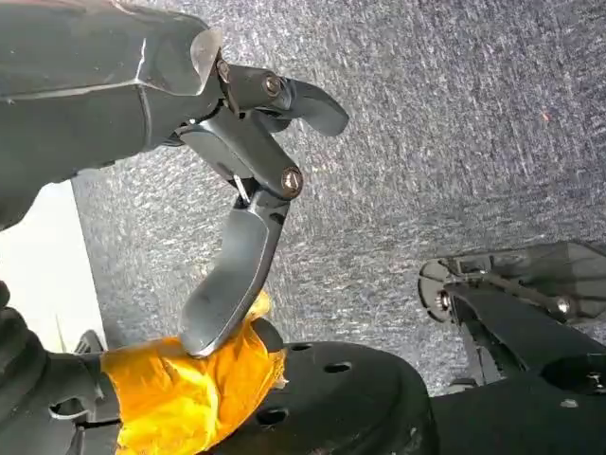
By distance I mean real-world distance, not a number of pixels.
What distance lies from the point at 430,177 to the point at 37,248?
1036mm

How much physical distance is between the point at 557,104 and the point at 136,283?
3.289 feet

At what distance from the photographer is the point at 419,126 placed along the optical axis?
1.986 feet

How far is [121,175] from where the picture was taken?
1043mm

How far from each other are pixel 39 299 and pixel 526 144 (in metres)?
1.18

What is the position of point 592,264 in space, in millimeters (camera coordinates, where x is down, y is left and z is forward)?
(45, -348, 503)

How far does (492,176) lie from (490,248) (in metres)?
0.10

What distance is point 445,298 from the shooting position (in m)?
0.55

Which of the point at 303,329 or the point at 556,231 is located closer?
the point at 556,231

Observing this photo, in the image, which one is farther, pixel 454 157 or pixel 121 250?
pixel 121 250

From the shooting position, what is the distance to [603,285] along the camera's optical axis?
499 millimetres

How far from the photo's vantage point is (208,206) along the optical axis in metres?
0.88

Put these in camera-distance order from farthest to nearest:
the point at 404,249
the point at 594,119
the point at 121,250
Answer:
the point at 121,250, the point at 404,249, the point at 594,119

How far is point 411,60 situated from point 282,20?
0.823 ft

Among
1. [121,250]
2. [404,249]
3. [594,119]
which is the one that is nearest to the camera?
[594,119]

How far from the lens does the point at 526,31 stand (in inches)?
20.27

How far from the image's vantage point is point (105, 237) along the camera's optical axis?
1136 millimetres

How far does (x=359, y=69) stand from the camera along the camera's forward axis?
2.110 ft

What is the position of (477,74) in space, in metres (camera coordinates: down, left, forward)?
(-0.204, -0.232, 0.552)

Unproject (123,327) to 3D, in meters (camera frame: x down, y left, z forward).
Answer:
(0.294, 0.527, 1.159)

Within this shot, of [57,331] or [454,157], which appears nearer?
[454,157]

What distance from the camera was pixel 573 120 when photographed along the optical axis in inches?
19.77

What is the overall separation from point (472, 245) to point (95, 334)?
109.9 centimetres
